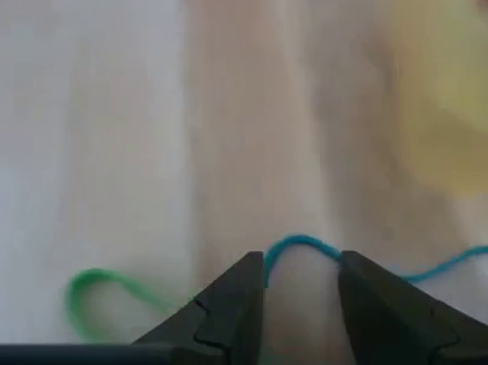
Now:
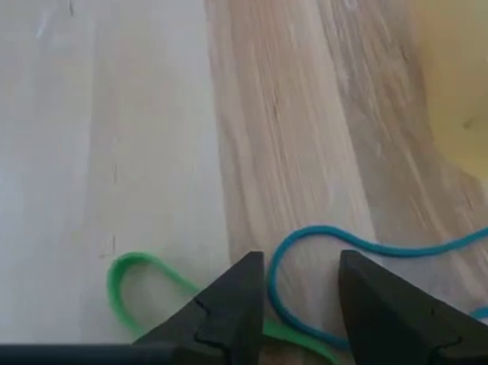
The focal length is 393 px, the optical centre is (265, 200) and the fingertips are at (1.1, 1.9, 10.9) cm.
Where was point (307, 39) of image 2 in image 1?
[279, 44]
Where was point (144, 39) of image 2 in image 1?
[120, 45]
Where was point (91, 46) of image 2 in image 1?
[69, 52]
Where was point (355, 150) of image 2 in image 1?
[322, 160]
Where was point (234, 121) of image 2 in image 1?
[203, 129]
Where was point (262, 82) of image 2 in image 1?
[233, 89]
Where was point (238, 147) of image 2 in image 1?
[206, 155]
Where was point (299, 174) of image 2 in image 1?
[266, 183]
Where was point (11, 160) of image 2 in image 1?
out of view
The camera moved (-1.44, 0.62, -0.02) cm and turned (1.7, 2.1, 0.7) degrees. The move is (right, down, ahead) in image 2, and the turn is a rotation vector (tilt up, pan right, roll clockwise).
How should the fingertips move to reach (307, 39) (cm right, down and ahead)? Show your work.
Match in image 1: (279, 44)
Lens distortion: small
With the camera's turn undone = (279, 44) rotated by (-1.7, -2.1, -0.7) degrees = (263, 57)
Parallax in x = 263 - 307 = -44 px
Pixels from centre = 263 - 265 = -2 px
Depth = (focal length * move right - pixels from centre * move ahead) / parallax = (393 * (-1.44) - (-2) * (-0.02)) / (-44) = (-565.92 - 0.04) / (-44) = -565.96 / (-44) = 12.9 cm
Right of the camera = (x - centre x) * depth / focal length = (307 - 265) * 12.9 / 393 = 1.4 cm
Down from the camera = (y - centre y) * depth / focal length = (39 - 200) * 12.9 / 393 = -5.3 cm
Offset = (right, down, depth) - fingertips = (1.4, -5.3, 12.9) - (1.1, 1.9, 10.9) = (0.3, -7.2, 2.0) cm
Is that point where the fingertips would close? no
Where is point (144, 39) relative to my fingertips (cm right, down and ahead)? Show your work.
Match in image 1: (120, 45)
Lens distortion: small
With the camera's turn undone = (120, 45) rotated by (-1.7, -2.1, -0.7) degrees = (103, 58)
Parallax in x = 103 - 144 = -41 px
Pixels from centre = 103 - 265 = -162 px
Depth = (focal length * move right - pixels from centre * move ahead) / parallax = (393 * (-1.44) - (-162) * (-0.02)) / (-41) = (-565.92 - 3.24) / (-41) = -569.16 / (-41) = 13.9 cm
Right of the camera = (x - centre x) * depth / focal length = (144 - 265) * 13.9 / 393 = -4.3 cm
Down from the camera = (y - centre y) * depth / focal length = (39 - 200) * 13.9 / 393 = -5.7 cm
Offset = (right, down, depth) - fingertips = (-4.3, -5.7, 13.9) - (1.1, 1.9, 10.9) = (-5.4, -7.6, 3.0) cm
Is that point where the fingertips would close? no
